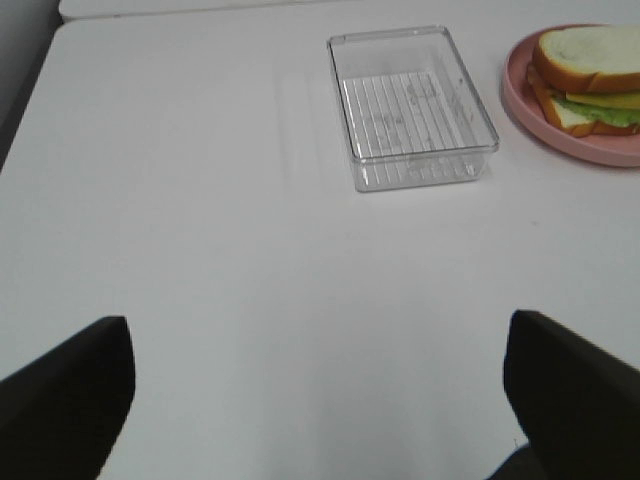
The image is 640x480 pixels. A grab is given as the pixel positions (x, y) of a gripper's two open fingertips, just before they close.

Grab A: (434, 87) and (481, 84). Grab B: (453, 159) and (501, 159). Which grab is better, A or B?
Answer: A

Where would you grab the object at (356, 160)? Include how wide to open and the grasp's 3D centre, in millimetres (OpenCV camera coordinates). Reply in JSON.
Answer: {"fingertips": [[442, 99], [479, 89]], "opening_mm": 43, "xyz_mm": [146, -127, 506]}

